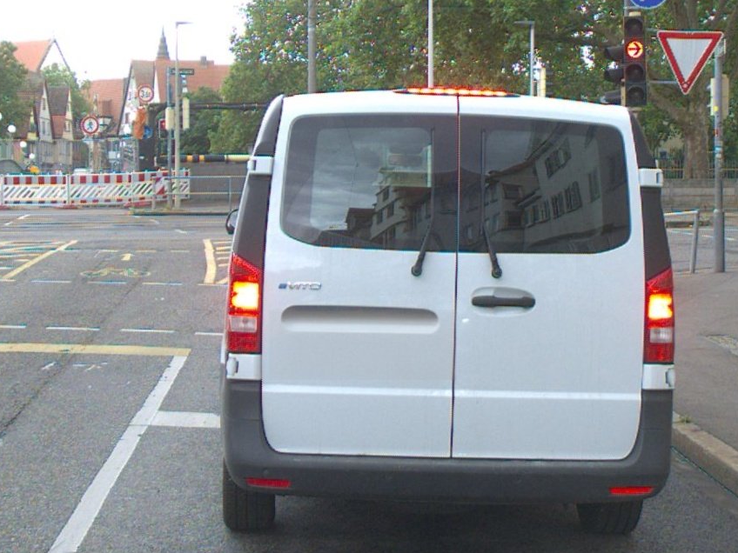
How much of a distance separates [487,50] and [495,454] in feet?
147

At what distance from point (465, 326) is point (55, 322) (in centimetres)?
896

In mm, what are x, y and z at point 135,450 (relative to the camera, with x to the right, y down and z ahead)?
(-1311, 929, 7953)

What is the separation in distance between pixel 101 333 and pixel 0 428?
454 cm

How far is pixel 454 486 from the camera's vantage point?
17.8 ft

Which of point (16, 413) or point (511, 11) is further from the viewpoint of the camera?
point (511, 11)

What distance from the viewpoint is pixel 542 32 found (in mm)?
49552

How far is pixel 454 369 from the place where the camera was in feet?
17.9

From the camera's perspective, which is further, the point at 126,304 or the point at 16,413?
the point at 126,304

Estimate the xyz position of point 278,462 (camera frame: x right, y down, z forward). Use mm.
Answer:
(-345, 673, 5403)

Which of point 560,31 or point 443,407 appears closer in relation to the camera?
point 443,407

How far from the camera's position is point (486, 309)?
5431mm

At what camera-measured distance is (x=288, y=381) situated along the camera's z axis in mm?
5466

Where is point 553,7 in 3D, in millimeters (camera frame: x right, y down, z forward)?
(5687, -7864, 42723)

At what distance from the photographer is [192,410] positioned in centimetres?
932

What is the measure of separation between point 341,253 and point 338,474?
80 centimetres

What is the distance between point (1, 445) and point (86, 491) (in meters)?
1.33

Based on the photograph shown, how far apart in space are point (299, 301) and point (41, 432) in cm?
353

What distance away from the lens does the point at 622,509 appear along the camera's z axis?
18.3 feet

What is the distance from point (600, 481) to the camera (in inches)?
213

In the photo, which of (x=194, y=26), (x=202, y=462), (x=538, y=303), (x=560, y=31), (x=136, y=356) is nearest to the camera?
(x=538, y=303)

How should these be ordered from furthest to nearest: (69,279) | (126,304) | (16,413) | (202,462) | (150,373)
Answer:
(69,279) → (126,304) → (150,373) → (16,413) → (202,462)

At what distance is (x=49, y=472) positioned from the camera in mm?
7368
